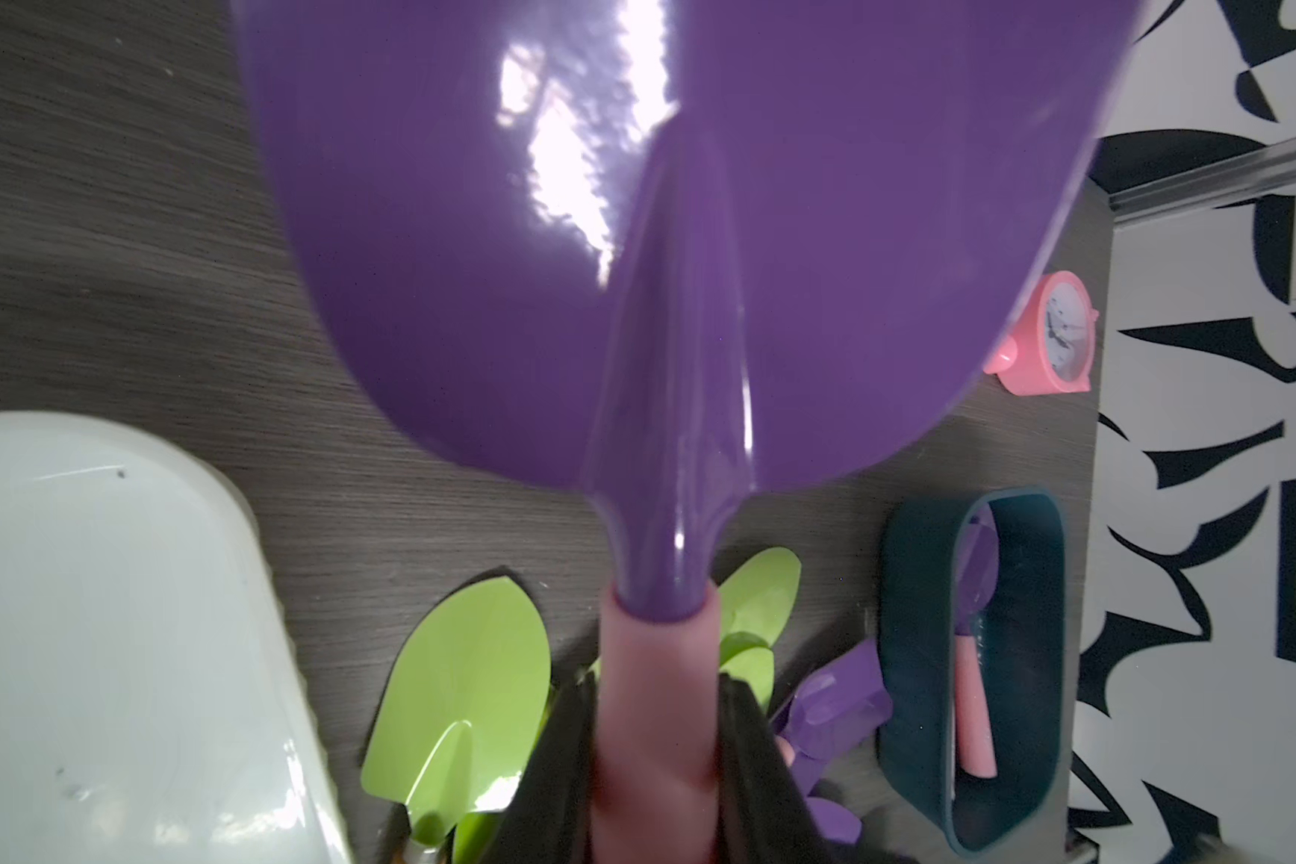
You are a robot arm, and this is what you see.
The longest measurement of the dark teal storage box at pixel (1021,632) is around 24.0 centimeters.
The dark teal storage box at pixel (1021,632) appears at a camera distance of 42.8 centimeters.
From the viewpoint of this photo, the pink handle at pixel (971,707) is 40.6 centimeters away.
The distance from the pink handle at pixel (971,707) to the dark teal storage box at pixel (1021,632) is 7.8 centimeters.
